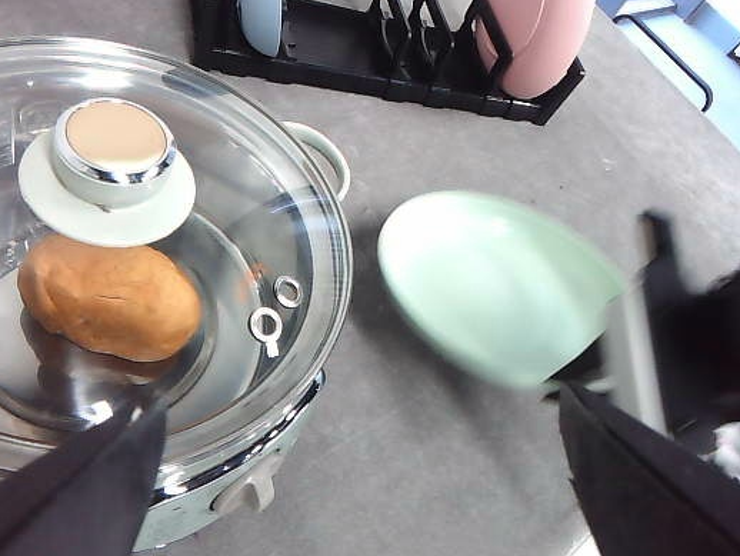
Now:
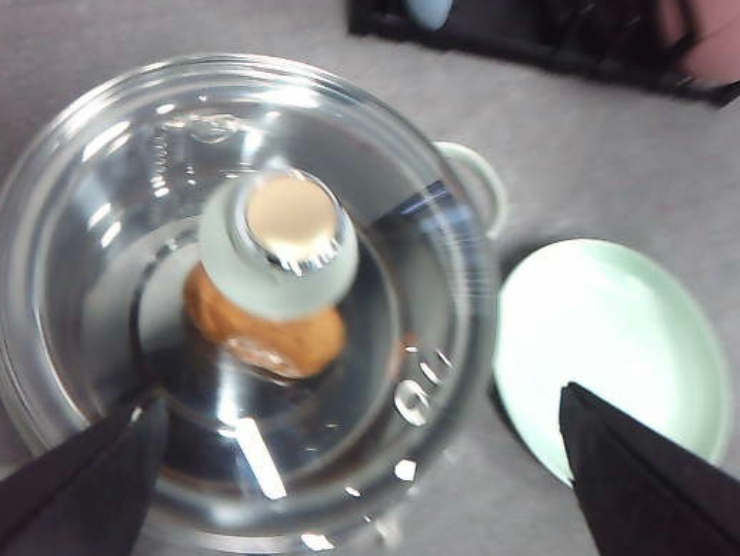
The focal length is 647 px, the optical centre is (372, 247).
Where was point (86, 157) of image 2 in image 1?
out of view
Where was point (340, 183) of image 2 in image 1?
hidden
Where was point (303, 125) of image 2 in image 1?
hidden
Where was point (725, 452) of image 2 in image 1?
hidden
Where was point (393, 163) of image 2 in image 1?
[234, 140]
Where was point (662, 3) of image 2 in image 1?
[475, 36]
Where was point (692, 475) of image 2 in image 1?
on the gripper
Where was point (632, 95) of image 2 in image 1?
[464, 117]
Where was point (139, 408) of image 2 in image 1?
on the gripper
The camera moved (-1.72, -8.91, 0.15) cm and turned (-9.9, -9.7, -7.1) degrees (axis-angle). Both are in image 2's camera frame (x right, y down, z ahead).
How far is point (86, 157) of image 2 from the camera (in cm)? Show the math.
Match in image 1: out of view, so can't triangulate
Estimated depth ≈ 32.1 cm
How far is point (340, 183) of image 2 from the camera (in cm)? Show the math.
Match in image 1: hidden, so can't triangulate
Estimated depth ≈ 42.1 cm
